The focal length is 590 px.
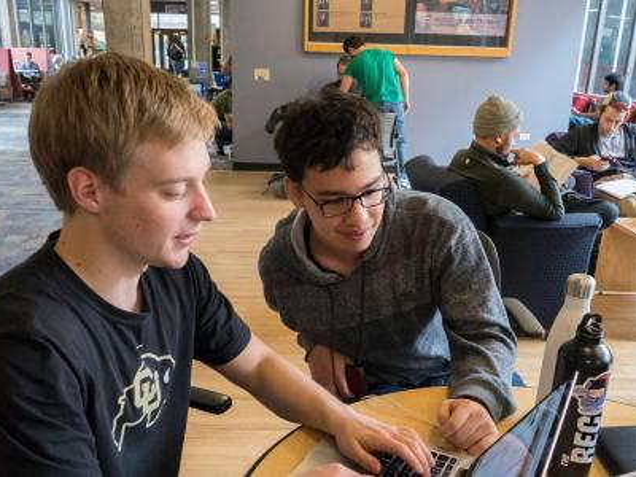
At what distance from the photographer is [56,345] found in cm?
71

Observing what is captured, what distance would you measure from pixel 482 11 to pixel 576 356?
573cm

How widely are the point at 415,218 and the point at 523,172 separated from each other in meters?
2.00

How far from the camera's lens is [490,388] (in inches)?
38.2

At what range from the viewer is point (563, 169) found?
9.68 ft

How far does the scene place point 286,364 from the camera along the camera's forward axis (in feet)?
3.56

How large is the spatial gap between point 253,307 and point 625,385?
5.54 ft

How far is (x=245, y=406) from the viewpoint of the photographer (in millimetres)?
2166

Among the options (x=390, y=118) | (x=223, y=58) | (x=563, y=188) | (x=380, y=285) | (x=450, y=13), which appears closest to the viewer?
(x=380, y=285)

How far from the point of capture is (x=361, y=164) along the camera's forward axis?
1123 millimetres

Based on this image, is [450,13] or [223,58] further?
[223,58]

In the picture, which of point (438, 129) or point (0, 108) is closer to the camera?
point (438, 129)

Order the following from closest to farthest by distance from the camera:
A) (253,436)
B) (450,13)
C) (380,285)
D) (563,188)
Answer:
1. (380,285)
2. (253,436)
3. (563,188)
4. (450,13)

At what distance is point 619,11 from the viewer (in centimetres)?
848

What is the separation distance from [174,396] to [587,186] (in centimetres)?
336

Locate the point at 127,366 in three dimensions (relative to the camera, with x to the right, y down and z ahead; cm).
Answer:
(-28, 19, 86)

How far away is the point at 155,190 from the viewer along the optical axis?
79 cm

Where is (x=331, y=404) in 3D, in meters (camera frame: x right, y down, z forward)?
(0.02, 0.26, 0.93)

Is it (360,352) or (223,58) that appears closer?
(360,352)

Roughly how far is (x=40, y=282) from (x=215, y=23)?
692 inches

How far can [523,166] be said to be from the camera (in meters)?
2.93

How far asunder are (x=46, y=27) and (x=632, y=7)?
50.4 ft

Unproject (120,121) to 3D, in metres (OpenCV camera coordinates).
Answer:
(-0.26, -0.15, 0.77)
